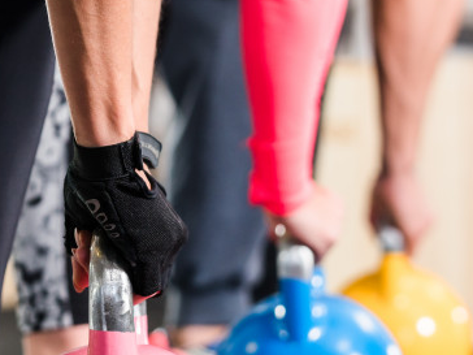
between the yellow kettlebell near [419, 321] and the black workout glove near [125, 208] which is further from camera The yellow kettlebell is farther.
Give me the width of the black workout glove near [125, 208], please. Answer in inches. My estimate is 3.4 in.
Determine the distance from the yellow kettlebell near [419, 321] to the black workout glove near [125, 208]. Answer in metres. ~1.061 m
